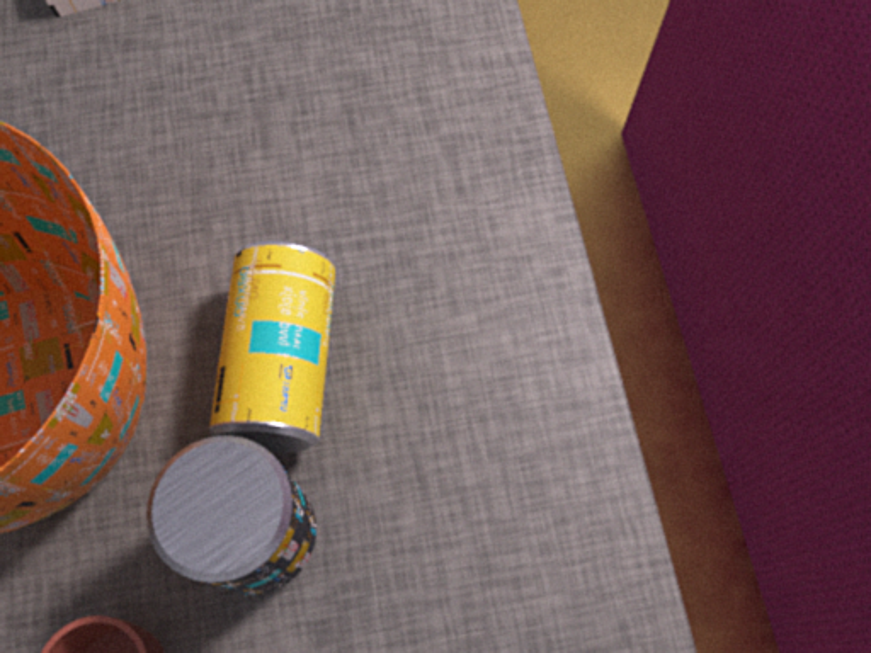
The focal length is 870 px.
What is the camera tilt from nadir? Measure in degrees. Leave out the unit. 20
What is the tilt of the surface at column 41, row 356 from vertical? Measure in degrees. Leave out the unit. 90
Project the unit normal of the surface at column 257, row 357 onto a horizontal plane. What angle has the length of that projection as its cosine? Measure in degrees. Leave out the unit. 85
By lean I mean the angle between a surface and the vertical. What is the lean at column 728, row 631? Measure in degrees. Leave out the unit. 90
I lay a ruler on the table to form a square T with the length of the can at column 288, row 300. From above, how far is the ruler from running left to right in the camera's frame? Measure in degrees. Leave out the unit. 2
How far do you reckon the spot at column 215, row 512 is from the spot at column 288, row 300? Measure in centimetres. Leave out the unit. 14.4
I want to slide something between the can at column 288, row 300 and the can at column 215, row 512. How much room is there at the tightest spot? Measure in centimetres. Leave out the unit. 1.3
